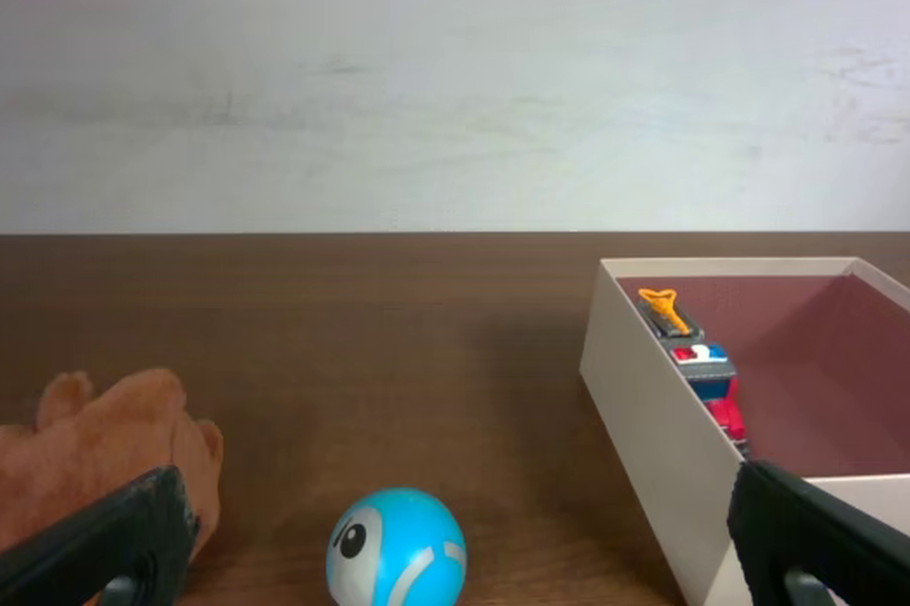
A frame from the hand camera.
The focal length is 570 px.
- Would turning the camera to the left make the brown plush drift toward the edge of the frame?
- no
- Which direction, right or left, in the image should the blue ball be carried to place it onto the brown plush?
- left
